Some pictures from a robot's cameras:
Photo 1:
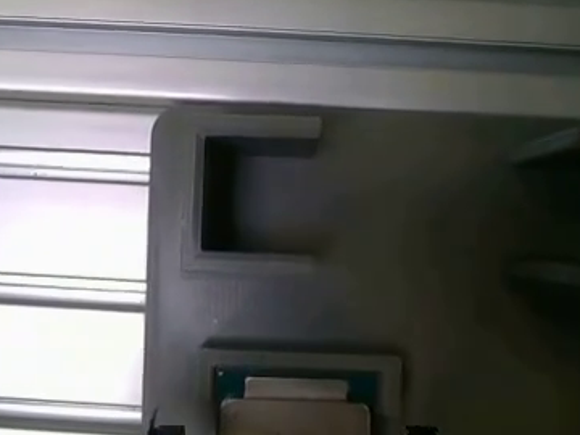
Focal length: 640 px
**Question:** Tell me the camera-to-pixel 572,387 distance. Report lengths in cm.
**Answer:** 19.6

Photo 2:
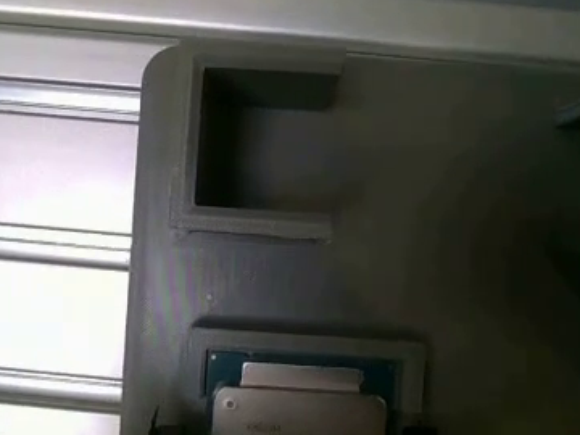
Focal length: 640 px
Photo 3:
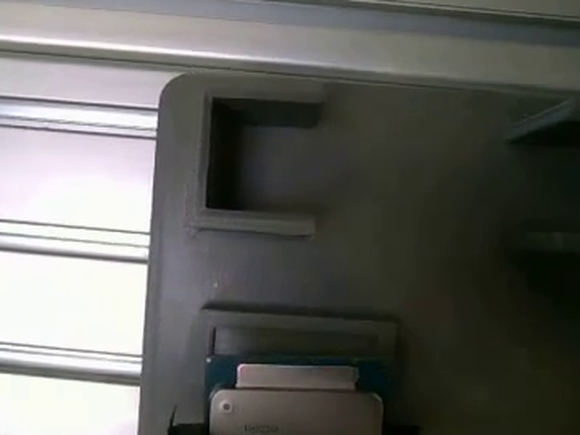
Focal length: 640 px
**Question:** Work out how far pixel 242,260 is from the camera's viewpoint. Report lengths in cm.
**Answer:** 19.6

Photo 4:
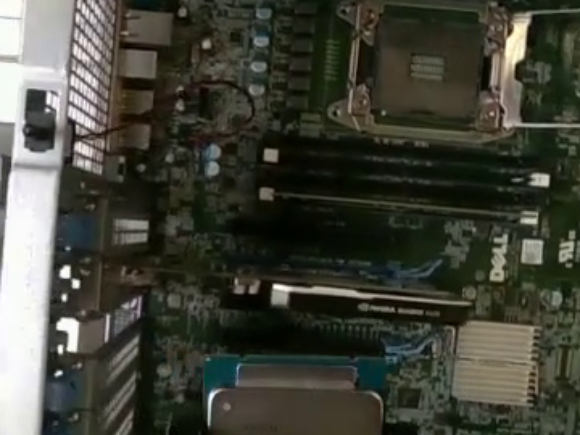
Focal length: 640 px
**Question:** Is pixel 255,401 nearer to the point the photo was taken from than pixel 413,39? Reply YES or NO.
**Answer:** YES

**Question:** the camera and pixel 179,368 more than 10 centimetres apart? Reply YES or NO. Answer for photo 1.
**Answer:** YES

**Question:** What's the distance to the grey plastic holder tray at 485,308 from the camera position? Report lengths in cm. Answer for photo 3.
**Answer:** 20.1

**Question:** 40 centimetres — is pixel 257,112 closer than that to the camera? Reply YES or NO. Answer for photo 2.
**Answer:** YES

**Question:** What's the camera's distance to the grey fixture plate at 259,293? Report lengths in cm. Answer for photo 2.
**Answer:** 16.5

